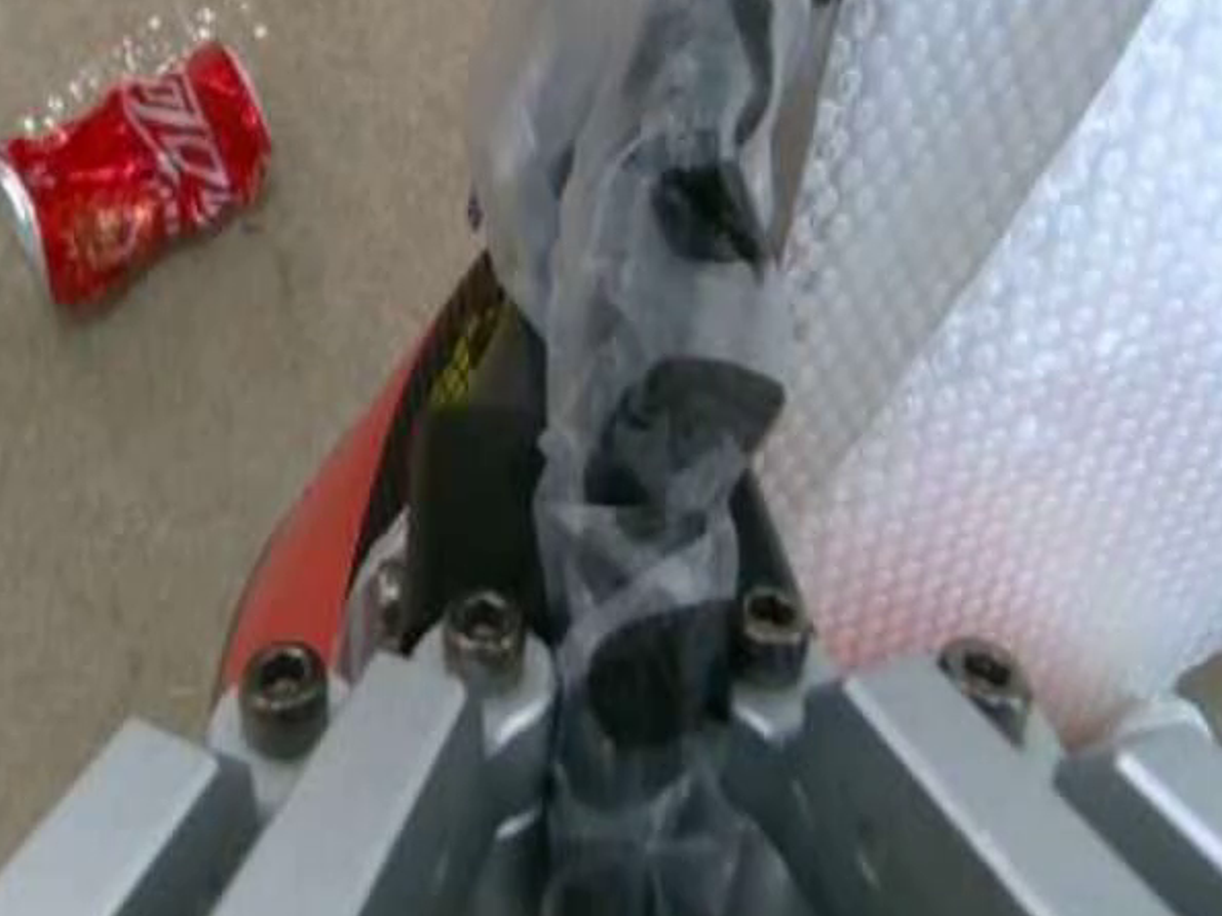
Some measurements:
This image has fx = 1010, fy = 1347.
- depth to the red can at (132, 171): 48.0 cm
